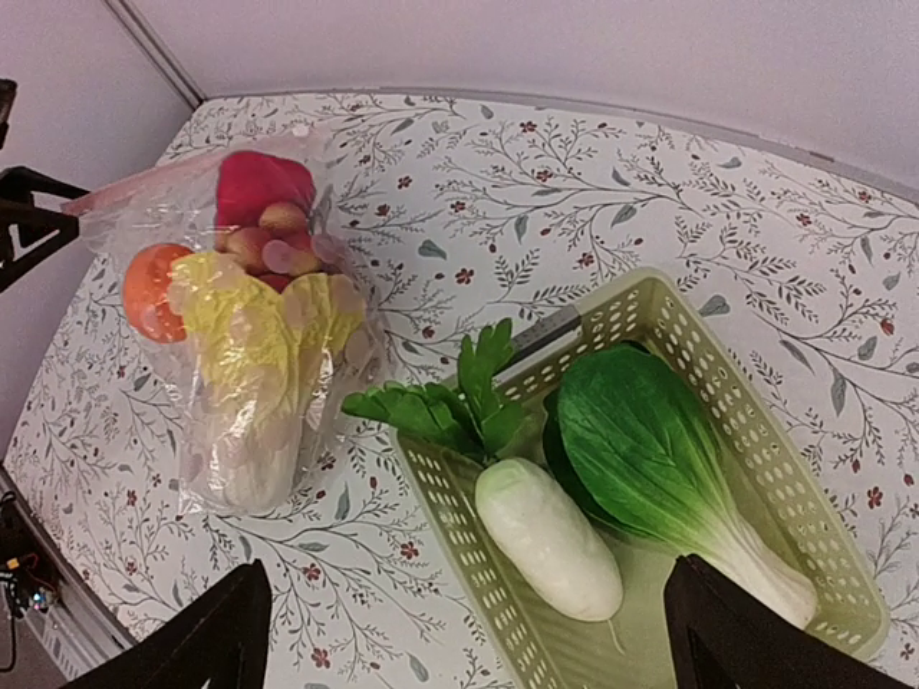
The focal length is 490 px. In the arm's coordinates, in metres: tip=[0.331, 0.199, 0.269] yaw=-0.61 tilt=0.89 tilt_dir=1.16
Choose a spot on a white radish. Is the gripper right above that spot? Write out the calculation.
White radish: at (532, 517)
Going straight down, the gripper lands at: (548, 563)
Gap right in the image ≈ -0.008 m
Gap up in the image ≈ 0.029 m
Image right, in the arm's axes = (cos(yaw), sin(yaw)) = (cos(-0.61), sin(-0.61)) = (0.820, -0.573)
Image up, in the arm's axes = (-sin(yaw), cos(yaw)) = (0.573, 0.820)
Move = gap right · image right + gap up · image up = -0.008 · (0.820, -0.573) + 0.029 · (0.573, 0.820) = (0.010, 0.028) m
New position = tip + move = (0.331, 0.199) + (0.010, 0.028) = (0.341, 0.227) m
Distance to move = √(0.010² + 0.028²) = 0.030 m
Lined up (within 0.02 m)? 0.030 ≥ 0.02, so no
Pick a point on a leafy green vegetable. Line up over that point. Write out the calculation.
Leafy green vegetable: at (474, 422)
Going straight down, the gripper lands at: (548, 563)
Gap right in the image ≈ -0.036 m
Gap up in the image ≈ 0.085 m
Image right, in the arm's axes = (cos(yaw), sin(yaw)) = (cos(-0.61), sin(-0.61)) = (0.820, -0.573)
Image up, in the arm's axes = (-sin(yaw), cos(yaw)) = (0.573, 0.820)
Move = gap right · image right + gap up · image up = -0.036 · (0.820, -0.573) + 0.085 · (0.573, 0.820) = (0.019, 0.090) m
New position = tip + move = (0.331, 0.199) + (0.019, 0.090) = (0.350, 0.289) m
Distance to move = √(0.019² + 0.090²) = 0.092 m
Lined up before the move (within 0.02 m)? 0.092 ≥ 0.02, so no
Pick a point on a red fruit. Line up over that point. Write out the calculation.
Red fruit: at (256, 180)
Going straight down, the gripper lands at: (548, 563)
Gap right in the image ≈ -0.189 m
Gap up in the image ≈ 0.270 m
Image right, in the arm's axes = (cos(yaw), sin(yaw)) = (cos(-0.61), sin(-0.61)) = (0.820, -0.573)
Image up, in the arm's axes = (-sin(yaw), cos(yaw)) = (0.573, 0.820)
Move = gap right · image right + gap up · image up = -0.189 · (0.820, -0.573) + 0.270 · (0.573, 0.820) = (0.000, 0.330) m
New position = tip + move = (0.331, 0.199) + (0.000, 0.330) = (0.331, 0.529) m
Distance to move = √(0.000² + 0.330²) = 0.330 m
Lined up before the move (within 0.02 m)? 0.330 ≥ 0.02, so no
